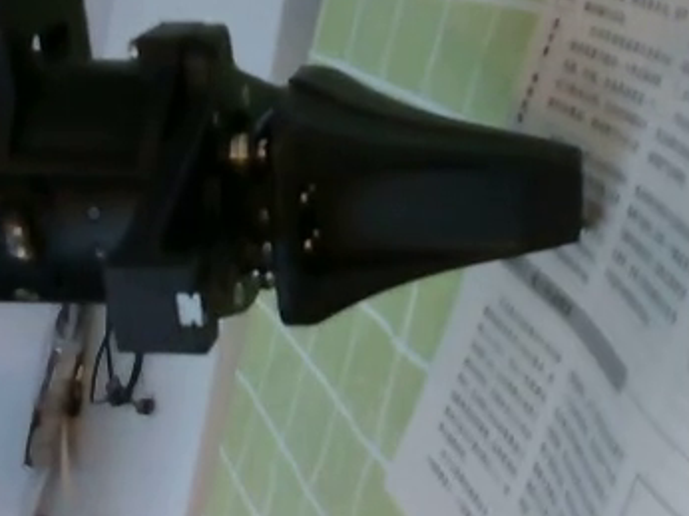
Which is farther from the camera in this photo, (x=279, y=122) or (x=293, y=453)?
(x=293, y=453)

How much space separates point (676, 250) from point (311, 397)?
0.884 ft

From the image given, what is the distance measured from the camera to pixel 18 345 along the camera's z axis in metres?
1.149

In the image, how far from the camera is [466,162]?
28.7cm

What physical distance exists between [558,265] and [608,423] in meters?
0.054

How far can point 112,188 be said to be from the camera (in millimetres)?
281

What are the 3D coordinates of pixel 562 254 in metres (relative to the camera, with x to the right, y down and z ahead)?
(0.056, -0.001, 0.306)

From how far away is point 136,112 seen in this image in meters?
0.290

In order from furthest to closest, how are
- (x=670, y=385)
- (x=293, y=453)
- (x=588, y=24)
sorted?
(x=293, y=453) > (x=588, y=24) > (x=670, y=385)

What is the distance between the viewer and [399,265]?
0.961 feet

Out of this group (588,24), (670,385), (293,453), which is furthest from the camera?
(293,453)

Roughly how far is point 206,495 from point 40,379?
1.928 feet

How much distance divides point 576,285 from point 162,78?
112 millimetres

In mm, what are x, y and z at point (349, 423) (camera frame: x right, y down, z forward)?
(2, 63, 460)

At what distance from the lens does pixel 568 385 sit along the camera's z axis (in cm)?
28.7

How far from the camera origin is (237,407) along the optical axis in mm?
591

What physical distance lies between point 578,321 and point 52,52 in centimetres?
14.6

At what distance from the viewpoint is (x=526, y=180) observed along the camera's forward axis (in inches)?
11.32

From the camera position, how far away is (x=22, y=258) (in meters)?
0.288

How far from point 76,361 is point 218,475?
17.53 inches

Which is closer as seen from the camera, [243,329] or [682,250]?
[682,250]

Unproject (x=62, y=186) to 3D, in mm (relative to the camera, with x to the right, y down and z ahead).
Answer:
(-64, -16, 284)

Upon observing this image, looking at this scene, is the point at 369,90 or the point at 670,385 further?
the point at 369,90
